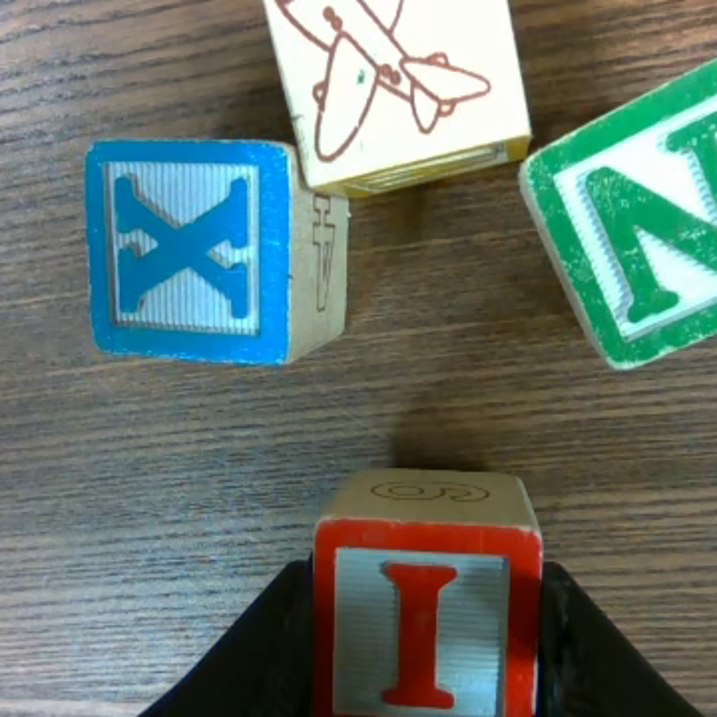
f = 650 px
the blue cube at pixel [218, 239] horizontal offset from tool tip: Left: 2.8 cm.
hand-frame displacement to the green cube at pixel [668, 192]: Right: 2.9 cm, up: 5.7 cm, forward: 0.7 cm.
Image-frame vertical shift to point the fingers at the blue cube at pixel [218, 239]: Up.
